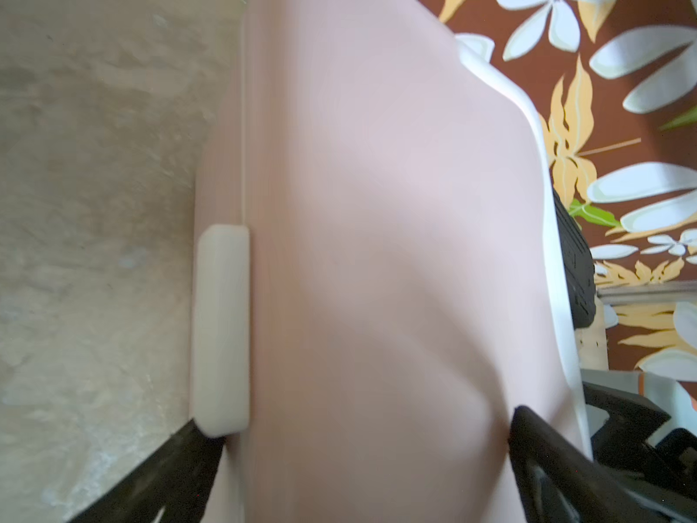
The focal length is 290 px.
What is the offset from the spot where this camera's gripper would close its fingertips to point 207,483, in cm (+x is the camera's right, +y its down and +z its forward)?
(-4.8, 1.2, -0.6)

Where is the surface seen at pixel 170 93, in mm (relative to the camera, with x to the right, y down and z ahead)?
(-116, -103, 200)

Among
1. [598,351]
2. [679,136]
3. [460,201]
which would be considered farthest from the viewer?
[598,351]

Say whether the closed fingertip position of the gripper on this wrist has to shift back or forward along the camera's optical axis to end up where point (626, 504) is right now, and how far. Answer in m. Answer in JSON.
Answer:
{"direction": "back", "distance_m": 0.039}

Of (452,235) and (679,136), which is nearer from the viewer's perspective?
(452,235)

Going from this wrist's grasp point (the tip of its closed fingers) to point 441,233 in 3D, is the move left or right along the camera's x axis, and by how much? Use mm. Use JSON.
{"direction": "right", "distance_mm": 22}

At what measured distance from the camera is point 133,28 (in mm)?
194

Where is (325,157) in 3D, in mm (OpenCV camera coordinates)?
(-5, -23, 69)

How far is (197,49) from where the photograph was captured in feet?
0.70

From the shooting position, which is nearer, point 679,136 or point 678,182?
point 679,136

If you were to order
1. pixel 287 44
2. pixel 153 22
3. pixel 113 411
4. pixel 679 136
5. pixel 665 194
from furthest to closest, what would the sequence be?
pixel 665 194 > pixel 679 136 > pixel 153 22 > pixel 113 411 > pixel 287 44

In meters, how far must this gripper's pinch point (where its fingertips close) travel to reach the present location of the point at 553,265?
0.10

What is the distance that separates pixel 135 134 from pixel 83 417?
14.8 cm

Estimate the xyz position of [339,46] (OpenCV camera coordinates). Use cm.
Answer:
(-0.2, -5.2, 7.6)

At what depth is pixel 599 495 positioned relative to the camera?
0.194 feet

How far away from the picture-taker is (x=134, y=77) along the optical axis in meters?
0.19

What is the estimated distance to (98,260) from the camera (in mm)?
167

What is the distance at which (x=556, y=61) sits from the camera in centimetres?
26.5

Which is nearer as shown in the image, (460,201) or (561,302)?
(460,201)

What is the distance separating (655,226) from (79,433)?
71.4 centimetres

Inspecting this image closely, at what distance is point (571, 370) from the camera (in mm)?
121

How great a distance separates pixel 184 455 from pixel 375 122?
3.73 inches

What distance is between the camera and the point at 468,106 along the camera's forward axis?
106 millimetres

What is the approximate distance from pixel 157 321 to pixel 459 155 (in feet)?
0.59

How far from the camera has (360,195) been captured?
7.2 centimetres

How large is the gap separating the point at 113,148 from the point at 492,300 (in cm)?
21.5

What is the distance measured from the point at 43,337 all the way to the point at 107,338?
0.076ft
